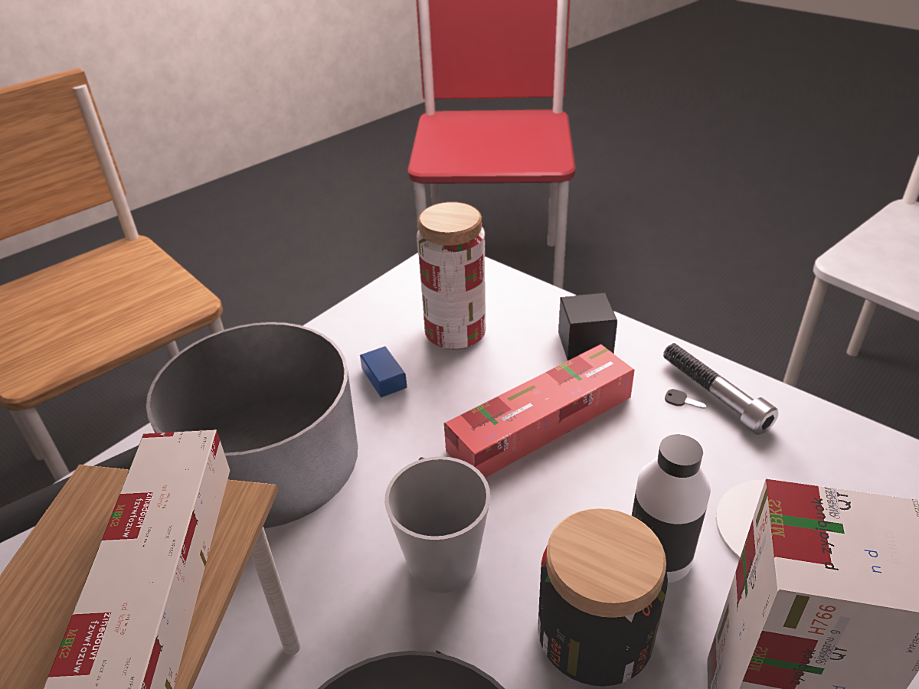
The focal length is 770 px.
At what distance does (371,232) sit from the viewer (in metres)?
2.670

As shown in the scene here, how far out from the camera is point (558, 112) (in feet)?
7.434

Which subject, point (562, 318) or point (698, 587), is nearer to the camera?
point (698, 587)

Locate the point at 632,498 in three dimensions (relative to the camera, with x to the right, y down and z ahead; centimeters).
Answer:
(15.0, 13.4, 66.6)

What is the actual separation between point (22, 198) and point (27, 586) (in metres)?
1.412

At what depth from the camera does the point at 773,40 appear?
4.047 m

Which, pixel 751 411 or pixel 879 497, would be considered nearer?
pixel 879 497

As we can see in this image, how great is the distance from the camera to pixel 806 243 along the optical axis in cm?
251.5

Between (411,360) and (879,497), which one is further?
(411,360)

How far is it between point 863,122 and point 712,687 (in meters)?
3.314

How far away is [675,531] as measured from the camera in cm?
55.9

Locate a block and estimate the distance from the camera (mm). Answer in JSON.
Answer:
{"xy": [586, 324], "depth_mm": 781}

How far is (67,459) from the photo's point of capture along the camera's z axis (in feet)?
6.169

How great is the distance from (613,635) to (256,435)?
1.300 feet

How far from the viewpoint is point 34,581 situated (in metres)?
0.429

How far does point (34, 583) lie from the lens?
42.8cm

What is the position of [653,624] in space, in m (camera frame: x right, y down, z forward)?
(0.128, 0.185, 0.505)

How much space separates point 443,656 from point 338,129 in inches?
120.83
